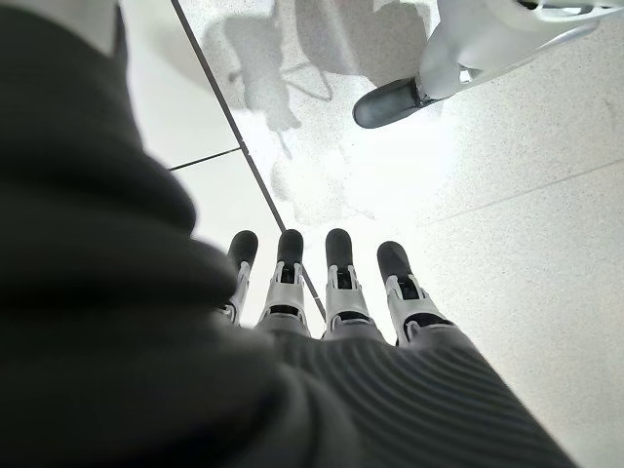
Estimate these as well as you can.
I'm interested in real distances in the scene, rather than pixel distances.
Question: How far apart, point to point, are the point at (346,116) and the point at (574,409)?
Answer: 770 mm

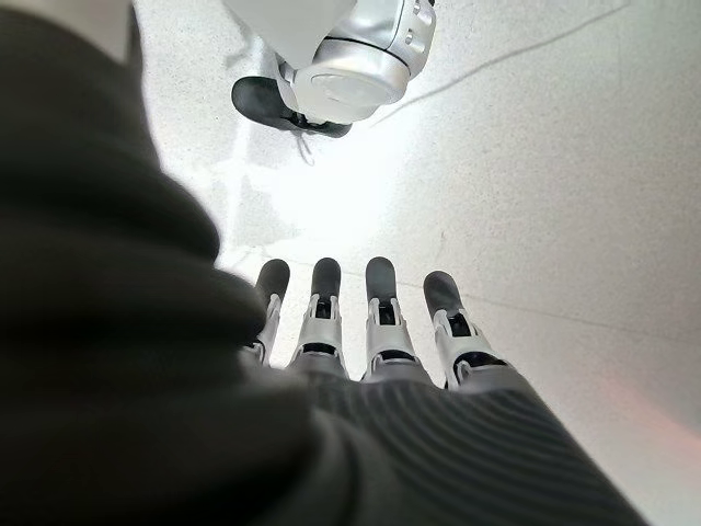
Question: How far apart, point to point, are the point at (306,191) and the point at (244,125)?
Answer: 125 mm

